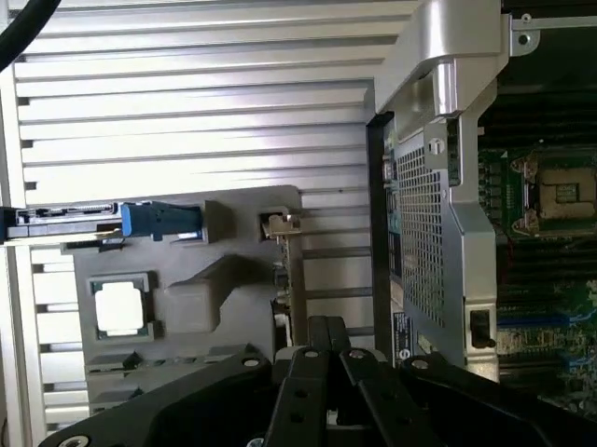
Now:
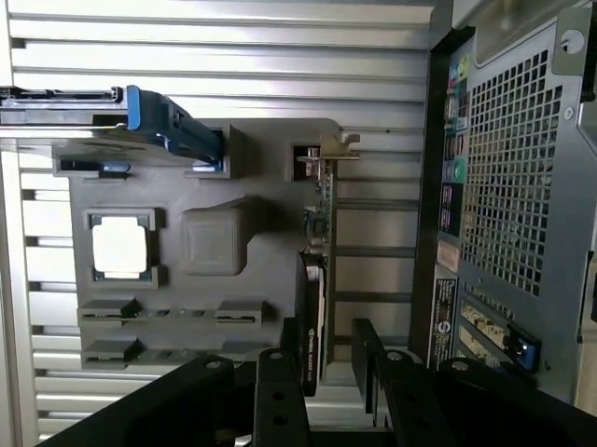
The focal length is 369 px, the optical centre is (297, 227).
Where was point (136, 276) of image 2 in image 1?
[135, 332]
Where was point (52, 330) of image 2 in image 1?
[62, 386]
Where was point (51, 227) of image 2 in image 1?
[59, 295]
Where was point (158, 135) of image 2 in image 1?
[144, 234]
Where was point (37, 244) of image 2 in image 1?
[47, 310]
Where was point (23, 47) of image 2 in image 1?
[31, 146]
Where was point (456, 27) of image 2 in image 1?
[379, 112]
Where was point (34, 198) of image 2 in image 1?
[42, 271]
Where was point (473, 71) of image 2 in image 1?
[396, 145]
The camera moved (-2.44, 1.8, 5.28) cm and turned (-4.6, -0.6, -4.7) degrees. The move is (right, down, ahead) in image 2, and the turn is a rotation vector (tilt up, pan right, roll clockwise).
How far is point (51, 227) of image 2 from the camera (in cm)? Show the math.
Same point in image 1: (59, 295)
Lens distortion: small
With the camera's turn undone = (59, 295) rotated by (4.6, 0.6, 4.7) degrees = (63, 245)
Disparity in y = 245 − 227 = 18 px
Pixels from centre = 245 − 227 = 18 px
Depth = (focal length × move down − pixels from centre × move ahead) / disparity = (369 × 1.8 − 18 × 5.28) / 18 = (664.2 − 95.04) / 18 = 569.16 / 18 = 31.6 cm
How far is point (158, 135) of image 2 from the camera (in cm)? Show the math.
Same point in image 1: (144, 234)
Lens distortion: small
With the camera's turn undone = (144, 234) rotated by (4.6, 0.6, 4.7) degrees = (149, 192)
Disparity in y = 192 − 135 = 57 px
Pixels from centre = 192 − 227 = -35 px
Depth = (focal length × move down − pixels from centre × move ahead) / disparity = (369 × 1.8 − (-35) × 5.28) / 57 = (664.2 − (-184.8)) / 57 = 849 / 57 = 14.9 cm
